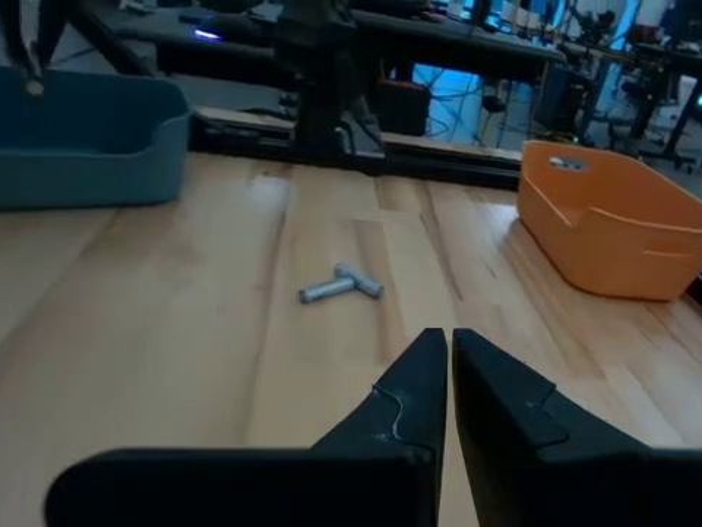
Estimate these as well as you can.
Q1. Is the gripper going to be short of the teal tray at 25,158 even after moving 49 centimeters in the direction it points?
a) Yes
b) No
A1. b)

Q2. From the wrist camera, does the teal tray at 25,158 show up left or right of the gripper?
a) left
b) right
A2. a)

